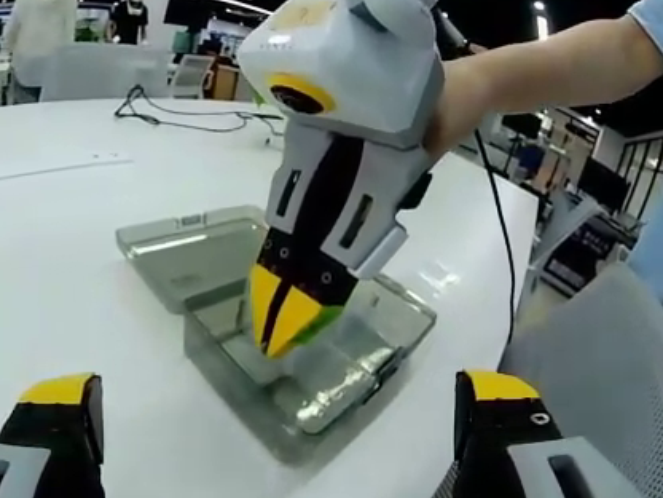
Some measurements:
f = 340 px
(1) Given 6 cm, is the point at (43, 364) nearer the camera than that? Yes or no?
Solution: no
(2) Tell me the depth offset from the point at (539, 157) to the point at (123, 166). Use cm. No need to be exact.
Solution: -393
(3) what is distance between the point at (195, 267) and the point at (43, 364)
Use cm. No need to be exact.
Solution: 14
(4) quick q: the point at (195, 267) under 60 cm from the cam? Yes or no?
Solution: yes
